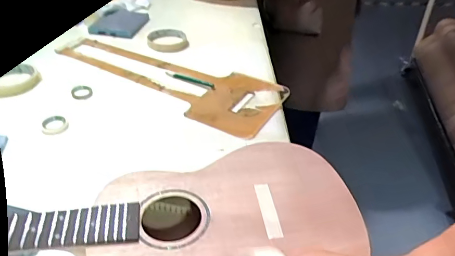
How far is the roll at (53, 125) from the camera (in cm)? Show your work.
Edges: (41, 125), (68, 125)
Actual size ≈ 4.1 cm
Size in pixels = 68 - 41 = 27 px
Focal length ≈ 410 px
Distance from the camera = focal length * actual size / size in pixels = 410 * 4.1 / 27 = 62.3 cm
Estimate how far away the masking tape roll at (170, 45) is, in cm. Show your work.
Edges: (147, 41), (188, 41)
Actual size ≈ 8.4 cm
Size in pixels = 188 - 147 = 41 px
Distance from the camera = focal length * actual size / size in pixels = 410 * 8.4 / 41 = 84.0 cm
